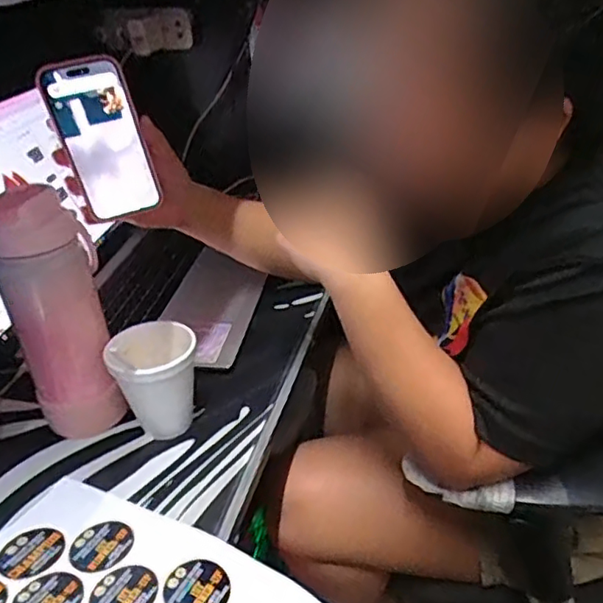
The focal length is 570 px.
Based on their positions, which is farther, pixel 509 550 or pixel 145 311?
pixel 145 311

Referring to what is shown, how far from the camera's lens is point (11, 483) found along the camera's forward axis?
0.506 m

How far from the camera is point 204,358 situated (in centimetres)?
61.8

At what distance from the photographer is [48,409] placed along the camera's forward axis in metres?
0.537

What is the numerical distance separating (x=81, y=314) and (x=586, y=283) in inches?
16.13

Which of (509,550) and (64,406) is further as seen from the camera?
(509,550)

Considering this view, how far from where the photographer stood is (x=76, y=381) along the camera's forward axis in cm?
52.1

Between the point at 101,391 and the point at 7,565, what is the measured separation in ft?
0.505

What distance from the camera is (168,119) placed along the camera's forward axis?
0.985m

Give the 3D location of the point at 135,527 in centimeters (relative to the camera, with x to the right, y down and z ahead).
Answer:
(-13.0, 17.8, 45.7)

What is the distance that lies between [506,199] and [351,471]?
13.30 inches

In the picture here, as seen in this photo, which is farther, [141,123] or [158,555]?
[141,123]

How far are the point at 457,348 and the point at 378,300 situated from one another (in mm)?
103

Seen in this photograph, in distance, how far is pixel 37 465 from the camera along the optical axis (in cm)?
52.2

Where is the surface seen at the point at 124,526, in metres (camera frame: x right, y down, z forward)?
(-0.139, 0.178, 0.458)

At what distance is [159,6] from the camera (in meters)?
0.861

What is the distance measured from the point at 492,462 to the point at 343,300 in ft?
0.606

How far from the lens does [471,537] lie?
24.81 inches

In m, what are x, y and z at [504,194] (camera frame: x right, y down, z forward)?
(0.181, -0.095, 0.502)

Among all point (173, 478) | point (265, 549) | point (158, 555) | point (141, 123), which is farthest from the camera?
point (265, 549)

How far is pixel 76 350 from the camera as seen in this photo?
0.513 metres

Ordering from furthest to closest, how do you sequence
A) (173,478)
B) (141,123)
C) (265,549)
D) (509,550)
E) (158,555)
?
1. (265,549)
2. (509,550)
3. (141,123)
4. (173,478)
5. (158,555)

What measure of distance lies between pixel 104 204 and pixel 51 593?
1.151 feet
